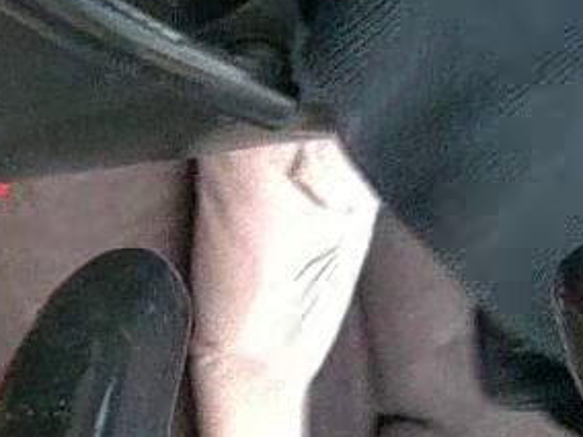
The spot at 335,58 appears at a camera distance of 10.0 cm.
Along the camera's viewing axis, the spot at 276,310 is 67.5 cm out.
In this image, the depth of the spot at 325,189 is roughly 67.2 cm.
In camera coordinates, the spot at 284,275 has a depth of 67.4 cm.
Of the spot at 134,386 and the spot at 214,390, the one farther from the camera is the spot at 214,390.
